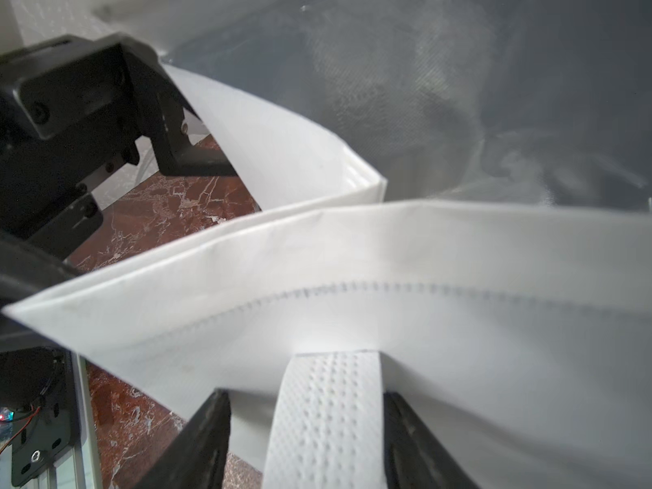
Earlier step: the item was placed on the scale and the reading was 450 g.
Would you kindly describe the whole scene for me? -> A close-up view shows folded white material with a line of stitch-like marks, and a white dimpled piece between black gripper parts in front of it. Black mechanical parts are on the left, above a reddish-brown surface with pale veins. A shiny grey surface fills much of the upper background.
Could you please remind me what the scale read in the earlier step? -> 450 g
Does the point at 29,397 appear deeper in the image than the white handle strap at 326,414? (Y/N) -> Y
Quick one: how much further out is the point at 124,394 than the point at 69,204 in centimetres? -> ~17.6 cm
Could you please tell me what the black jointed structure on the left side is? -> Part of a robot arm
is the point at 226,400 further away than 13 cm from cam
(Y/N) -> N
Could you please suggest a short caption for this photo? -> Robot gripper close to folded white material
In this photo, does the point at 70,181 lie less than 24 cm from the point the shot was taken from? (Y/N) -> Y
